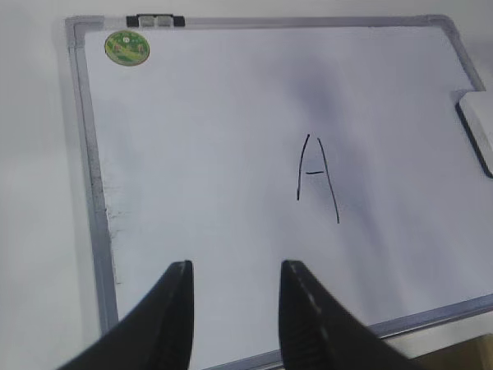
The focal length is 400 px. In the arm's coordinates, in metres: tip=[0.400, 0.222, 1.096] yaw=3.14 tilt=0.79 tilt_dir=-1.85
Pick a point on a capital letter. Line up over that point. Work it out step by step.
Capital letter: at (316, 176)
Spot straight below the gripper: (149, 334)
Error right in the picture ≈ 0.192 m
Error up in the picture ≈ 0.189 m
Picture right, in the arm's axes = (cos(yaw), sin(yaw)) = (cos(3.14), sin(3.14)) = (-1.000, 0.002)
Picture up, in the arm's axes = (-sin(yaw), cos(yaw)) = (-0.002, -1.000)
Move = error right · picture right + error up · picture up = 0.192 · (-1.000, 0.002) + 0.189 · (-0.002, -1.000) = (-0.192, -0.189) m
New position = tip + move = (0.400, 0.222) + (-0.192, -0.189) = (0.208, 0.033) m
Length of the move = √((-0.192)² + (-0.189)²) = 0.269 m
Lined up before moving (within 0.02 m)? 0.269 ≥ 0.02, so no
